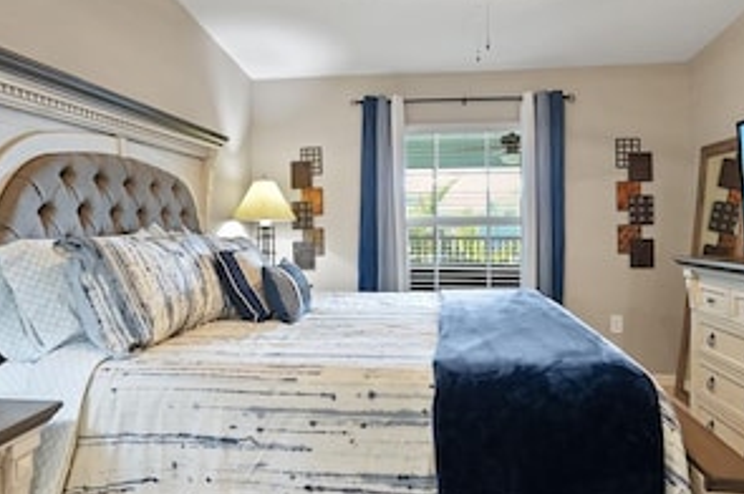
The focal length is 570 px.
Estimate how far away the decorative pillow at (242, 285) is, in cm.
246.5
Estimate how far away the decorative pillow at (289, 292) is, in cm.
249.6
